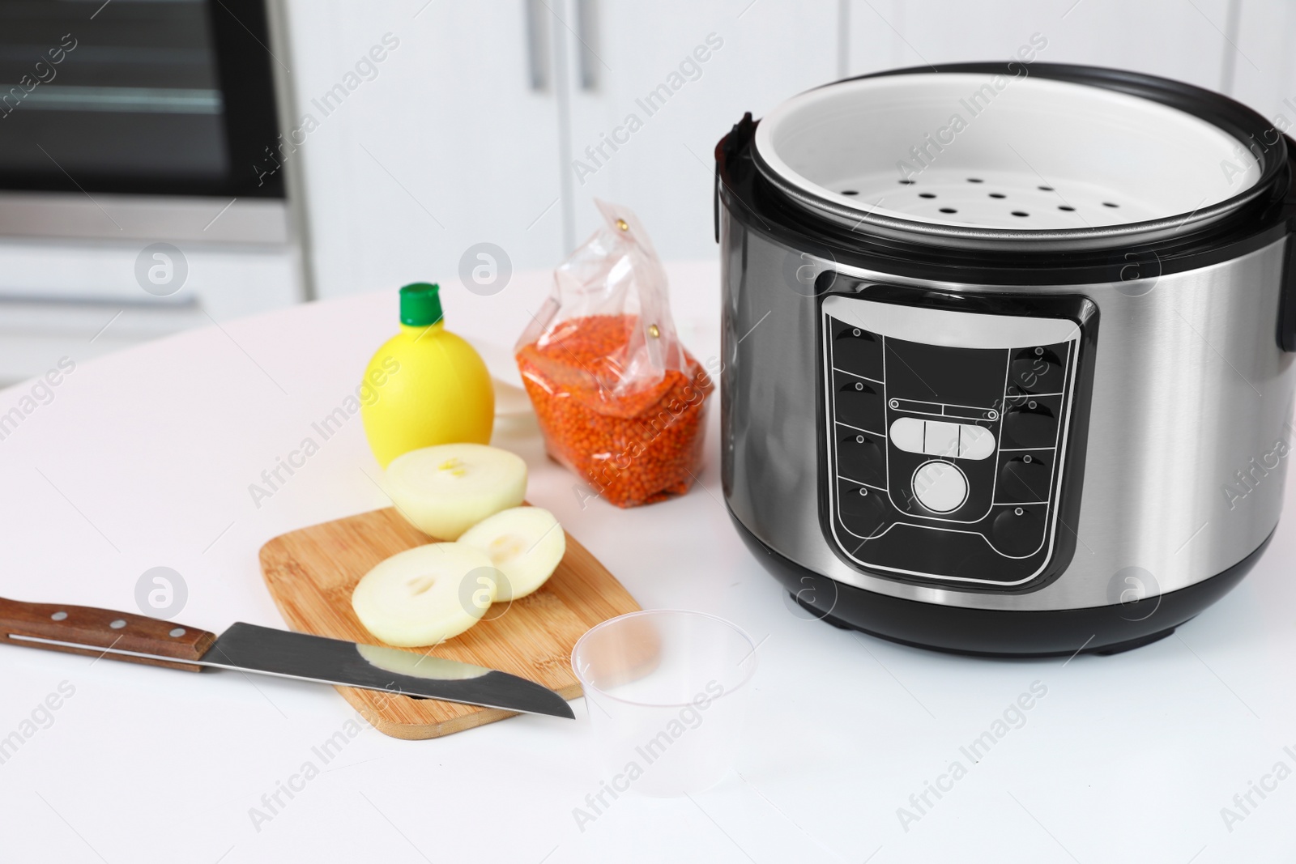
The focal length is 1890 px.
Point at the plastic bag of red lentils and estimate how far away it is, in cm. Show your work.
Position in the image: (616, 369)
Edges: (598, 201), (637, 504)
Apparent span = sqrt((637 - 598)**2 + (504 - 201)**2) = 305 px
Physical span ~ 16.5 cm
Distance = focal length * physical span / apparent span = 1890 * 16.5 / 305 = 102.2 cm
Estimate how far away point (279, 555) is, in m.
0.961
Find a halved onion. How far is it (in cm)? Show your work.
Position in the image: (454, 486)
Edges: (388, 494), (525, 478)
Apparent span = sqrt((525 - 388)**2 + (494 - 478)**2) = 138 px
Physical span ~ 7.1 cm
Distance = focal length * physical span / apparent span = 1890 * 7.1 / 138 = 97.2 cm
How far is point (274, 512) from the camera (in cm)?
101.4
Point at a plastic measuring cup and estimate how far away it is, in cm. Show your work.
Position in the image: (665, 699)
Edges: (665, 609), (667, 796)
Apparent span = sqrt((667 - 665)**2 + (796 - 609)**2) = 187 px
Physical span ~ 8.4 cm
Distance = focal length * physical span / apparent span = 1890 * 8.4 / 187 = 84.9 cm
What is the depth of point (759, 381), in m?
0.867
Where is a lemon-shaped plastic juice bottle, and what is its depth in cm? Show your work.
Position in the image: (425, 384)
Edges: (423, 446), (428, 283)
Apparent span = sqrt((428 - 423)**2 + (446 - 283)**2) = 163 px
Physical span ~ 8.9 cm
Distance = focal length * physical span / apparent span = 1890 * 8.9 / 163 = 103.2 cm
